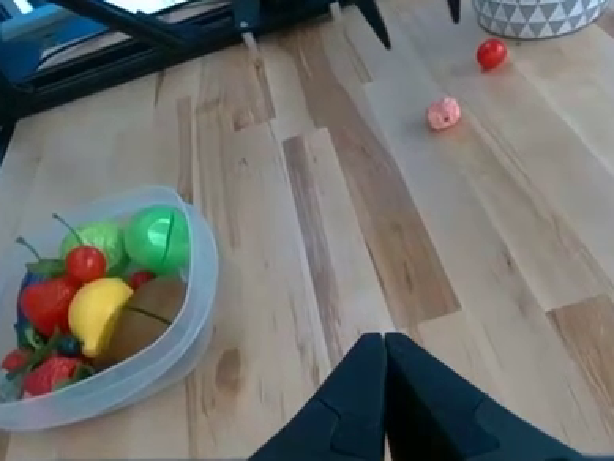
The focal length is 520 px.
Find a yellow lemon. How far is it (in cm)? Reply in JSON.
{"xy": [100, 299], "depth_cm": 32.8}
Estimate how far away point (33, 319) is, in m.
0.339
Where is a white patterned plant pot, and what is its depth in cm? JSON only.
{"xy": [527, 10], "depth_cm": 46.7}
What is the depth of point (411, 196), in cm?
39.5
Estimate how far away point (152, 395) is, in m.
0.330
